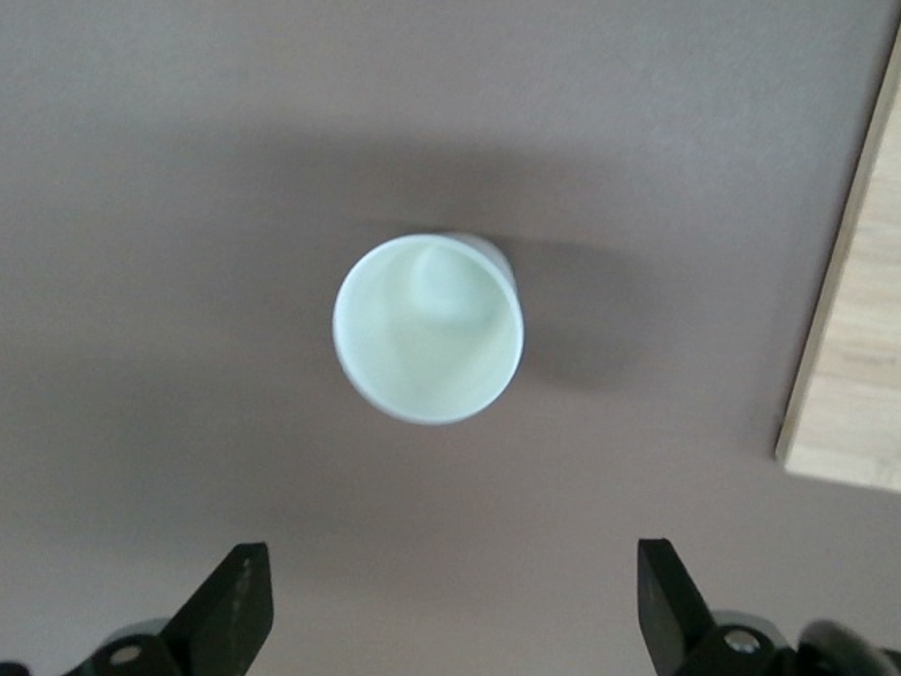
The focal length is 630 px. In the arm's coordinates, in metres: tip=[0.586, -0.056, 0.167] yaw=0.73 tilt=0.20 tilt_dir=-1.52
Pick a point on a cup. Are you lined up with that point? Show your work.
Cup: pixel (428, 316)
Spot straight below the gripper: (510, 352)
Error right in the picture ≈ -0.042 m
Error up in the picture ≈ 0.019 m
Picture right, in the arm's axes = (cos(yaw), sin(yaw)) = (cos(0.73), sin(0.73)) = (0.745, 0.667)
Picture up, in the arm's axes = (-sin(yaw), cos(yaw)) = (-0.667, 0.745)
Move = error right × picture right + error up × picture up = -0.042 × (0.745, 0.667) + 0.019 × (-0.667, 0.745) = (-0.044, -0.014) m
Target = tip + move = (0.586, -0.056) + (-0.044, -0.014) = (0.542, -0.070) m
Length of the move = √((-0.044)² + (-0.014)²) = 0.046 m
Lined up (within 0.02 m)? 0.046 ≥ 0.02, so no
